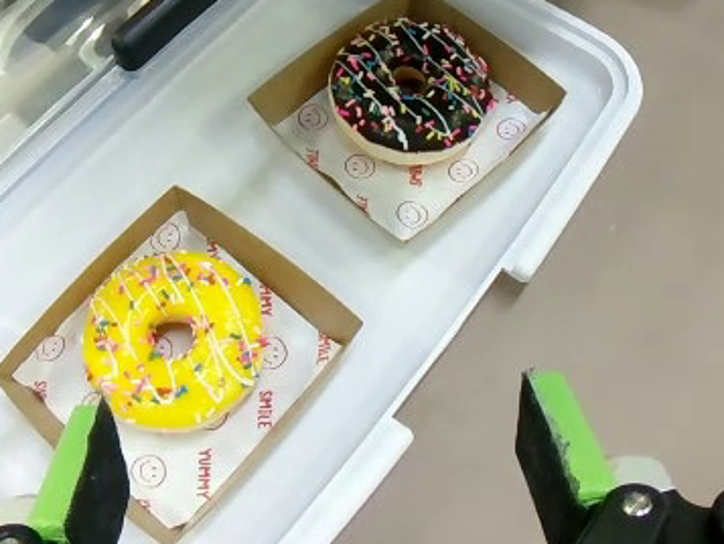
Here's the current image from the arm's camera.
Between the yellow donut near (151, 390) and the sprinkle donut near (412, 98), the object deeper in the scene is the sprinkle donut.
The sprinkle donut near (412, 98) has a width of 3.6 inches.
